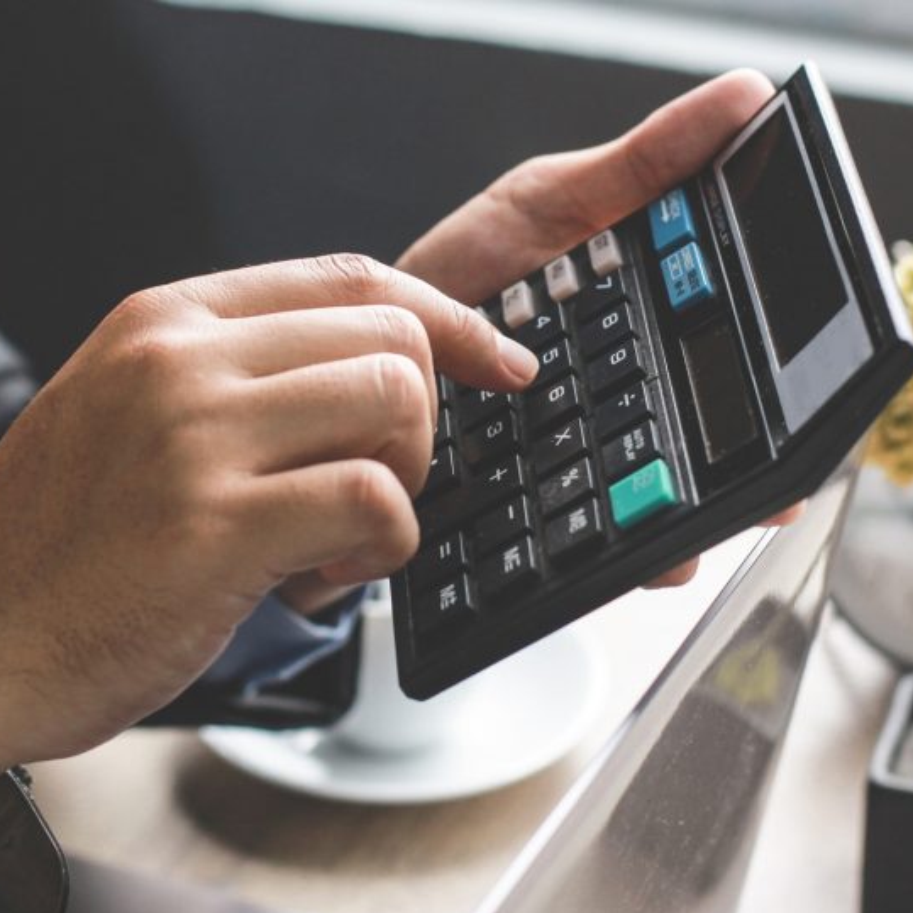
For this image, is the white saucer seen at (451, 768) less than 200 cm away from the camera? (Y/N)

Y.

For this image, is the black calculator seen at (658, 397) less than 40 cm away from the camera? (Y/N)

N.

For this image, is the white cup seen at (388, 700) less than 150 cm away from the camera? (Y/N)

Y.

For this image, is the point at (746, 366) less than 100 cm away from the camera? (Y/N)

Y.

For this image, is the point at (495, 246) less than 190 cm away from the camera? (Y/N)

Y.

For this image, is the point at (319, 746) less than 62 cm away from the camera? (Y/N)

N.

